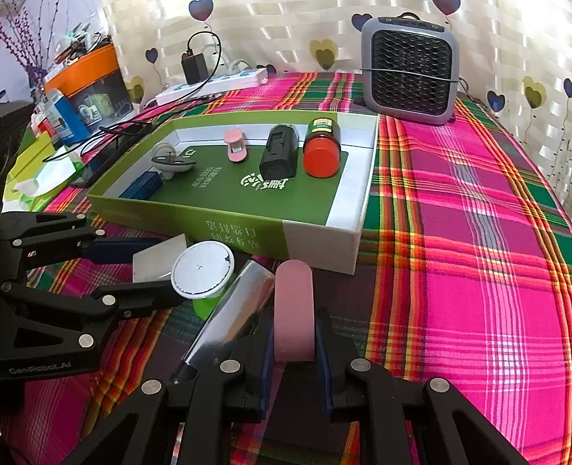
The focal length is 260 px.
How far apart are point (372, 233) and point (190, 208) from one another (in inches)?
4.44

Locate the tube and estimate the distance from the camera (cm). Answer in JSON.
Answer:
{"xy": [234, 314], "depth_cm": 12.0}

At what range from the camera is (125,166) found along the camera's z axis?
0.761ft

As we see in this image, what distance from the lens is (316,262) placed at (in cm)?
14.3

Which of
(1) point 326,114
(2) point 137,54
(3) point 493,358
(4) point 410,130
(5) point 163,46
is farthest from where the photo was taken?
(5) point 163,46

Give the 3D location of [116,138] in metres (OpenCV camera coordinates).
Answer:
(-0.305, -0.175, 0.371)

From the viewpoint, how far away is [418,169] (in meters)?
0.202

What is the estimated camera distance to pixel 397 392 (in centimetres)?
6.0

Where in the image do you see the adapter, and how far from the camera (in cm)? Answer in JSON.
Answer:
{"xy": [159, 259], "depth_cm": 14.4}

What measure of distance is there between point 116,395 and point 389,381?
0.475ft

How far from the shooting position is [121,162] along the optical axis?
0.226 m

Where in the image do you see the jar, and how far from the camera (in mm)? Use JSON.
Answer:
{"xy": [321, 148], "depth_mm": 182}

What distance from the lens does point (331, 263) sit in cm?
13.8

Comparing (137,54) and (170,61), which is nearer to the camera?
(137,54)

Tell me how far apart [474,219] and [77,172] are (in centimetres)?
51.1

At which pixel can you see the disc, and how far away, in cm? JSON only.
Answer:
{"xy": [202, 271], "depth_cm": 11.9}

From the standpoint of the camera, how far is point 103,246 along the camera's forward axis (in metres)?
0.134

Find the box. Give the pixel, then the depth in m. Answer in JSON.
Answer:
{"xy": [323, 247], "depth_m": 0.131}

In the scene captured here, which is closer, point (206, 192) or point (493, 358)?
point (493, 358)

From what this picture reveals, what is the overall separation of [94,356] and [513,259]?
0.247 meters

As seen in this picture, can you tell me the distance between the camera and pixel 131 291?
11.5cm

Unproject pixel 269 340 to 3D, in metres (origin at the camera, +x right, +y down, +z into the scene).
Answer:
(-0.007, 0.041, 0.093)
